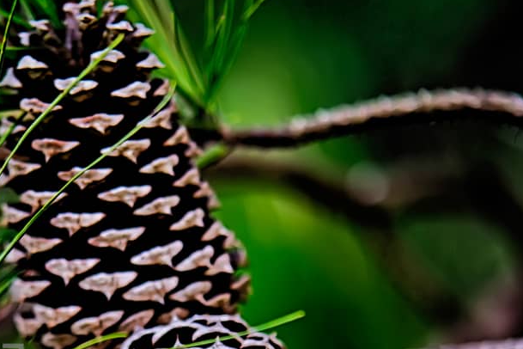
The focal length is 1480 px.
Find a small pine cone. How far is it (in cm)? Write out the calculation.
Pixel: (105, 188)
Opposite edges: (67, 3), (135, 328)
Span in the image = sqrt((135 - 67)^2 + (328 - 3)^2) = 332 px
Real span ≈ 8.5 cm
Distance from the camera = focal length * real span / span in the image = 1480 * 8.5 / 332 = 37.9 cm
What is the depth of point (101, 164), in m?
0.37
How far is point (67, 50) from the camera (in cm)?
38.5
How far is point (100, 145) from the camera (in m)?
0.38
